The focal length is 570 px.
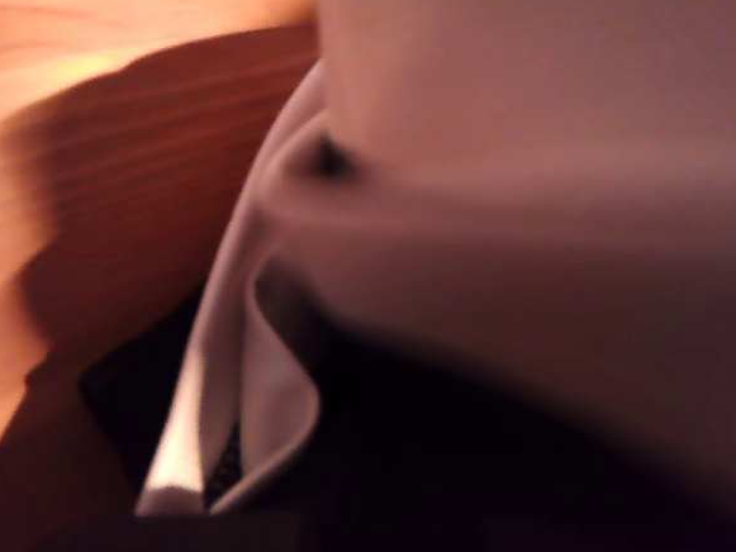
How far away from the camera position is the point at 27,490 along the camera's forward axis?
0.346ft

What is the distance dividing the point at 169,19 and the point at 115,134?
1.03 inches

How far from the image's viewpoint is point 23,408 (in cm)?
10.5

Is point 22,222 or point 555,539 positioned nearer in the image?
point 555,539

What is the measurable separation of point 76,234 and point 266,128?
4.5 cm

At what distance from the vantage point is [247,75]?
0.126m

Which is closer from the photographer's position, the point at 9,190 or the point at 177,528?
the point at 177,528

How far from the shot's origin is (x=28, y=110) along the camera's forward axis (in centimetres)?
10.4

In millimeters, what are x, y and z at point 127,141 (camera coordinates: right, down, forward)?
(-47, -26, 113)

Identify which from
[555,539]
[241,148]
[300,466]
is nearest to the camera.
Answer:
[555,539]

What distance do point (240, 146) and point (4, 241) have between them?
0.158ft

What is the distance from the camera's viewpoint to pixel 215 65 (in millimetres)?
122

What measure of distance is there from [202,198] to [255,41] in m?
0.037

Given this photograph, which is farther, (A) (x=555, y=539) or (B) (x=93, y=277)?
(B) (x=93, y=277)

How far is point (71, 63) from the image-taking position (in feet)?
0.353

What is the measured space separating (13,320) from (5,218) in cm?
1.8

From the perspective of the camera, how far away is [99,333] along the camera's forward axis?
112mm

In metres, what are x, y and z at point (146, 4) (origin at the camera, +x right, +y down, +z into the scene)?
(-0.043, -0.053, 0.114)

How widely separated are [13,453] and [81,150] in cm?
5.7

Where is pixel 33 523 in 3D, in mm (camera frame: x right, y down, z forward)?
(-61, 46, 106)

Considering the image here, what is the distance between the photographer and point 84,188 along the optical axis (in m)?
0.109

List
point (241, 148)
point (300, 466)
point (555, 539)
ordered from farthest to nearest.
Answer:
point (241, 148)
point (300, 466)
point (555, 539)

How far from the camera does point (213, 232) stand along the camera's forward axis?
12.3 cm
